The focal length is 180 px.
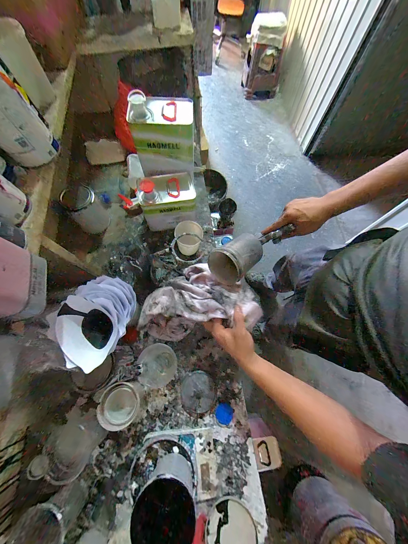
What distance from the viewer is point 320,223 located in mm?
424

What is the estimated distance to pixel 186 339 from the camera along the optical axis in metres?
0.56

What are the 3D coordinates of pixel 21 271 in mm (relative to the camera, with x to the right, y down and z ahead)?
(-283, -1, 286)

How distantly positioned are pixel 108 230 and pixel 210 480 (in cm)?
77.5

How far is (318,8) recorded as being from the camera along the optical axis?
1.35 metres

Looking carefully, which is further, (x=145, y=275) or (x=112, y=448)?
(x=145, y=275)

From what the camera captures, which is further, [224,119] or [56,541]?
[224,119]

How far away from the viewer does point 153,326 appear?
516 millimetres

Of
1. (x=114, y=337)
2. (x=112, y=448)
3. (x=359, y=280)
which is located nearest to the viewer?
(x=359, y=280)

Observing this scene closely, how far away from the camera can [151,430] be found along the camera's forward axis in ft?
1.56

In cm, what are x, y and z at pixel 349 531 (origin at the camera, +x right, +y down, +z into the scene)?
(50.8, 90.6, 64.6)

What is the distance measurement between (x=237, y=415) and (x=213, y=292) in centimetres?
34.7

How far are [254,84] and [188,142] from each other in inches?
89.66

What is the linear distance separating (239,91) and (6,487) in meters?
3.06

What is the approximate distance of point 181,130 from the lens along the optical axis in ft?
1.65

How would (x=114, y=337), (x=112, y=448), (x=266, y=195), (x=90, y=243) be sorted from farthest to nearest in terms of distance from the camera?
(x=266, y=195) > (x=90, y=243) > (x=112, y=448) > (x=114, y=337)

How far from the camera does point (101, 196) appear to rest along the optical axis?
0.69 metres

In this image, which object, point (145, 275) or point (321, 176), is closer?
point (145, 275)

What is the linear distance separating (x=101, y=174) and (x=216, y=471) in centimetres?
97.1

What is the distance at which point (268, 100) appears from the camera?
6.504ft

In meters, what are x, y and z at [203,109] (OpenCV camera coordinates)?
(-0.006, -1.616, 1.841)

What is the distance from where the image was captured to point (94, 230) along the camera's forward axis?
2.152ft

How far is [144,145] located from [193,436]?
0.79 m
